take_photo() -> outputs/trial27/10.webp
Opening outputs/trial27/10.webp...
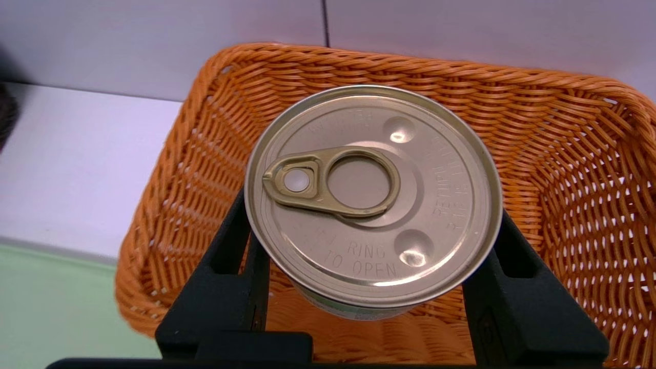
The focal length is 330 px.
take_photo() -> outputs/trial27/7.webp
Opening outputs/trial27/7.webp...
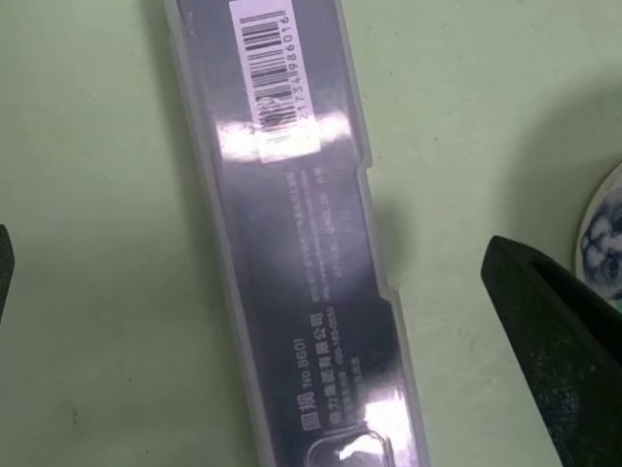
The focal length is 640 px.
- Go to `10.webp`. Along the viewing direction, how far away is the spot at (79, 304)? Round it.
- about 26 cm
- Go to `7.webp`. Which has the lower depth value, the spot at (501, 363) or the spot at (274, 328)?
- the spot at (274, 328)
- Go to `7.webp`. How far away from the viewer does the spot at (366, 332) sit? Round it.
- about 14 cm
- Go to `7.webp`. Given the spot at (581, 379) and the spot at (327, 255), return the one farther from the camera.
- the spot at (327, 255)
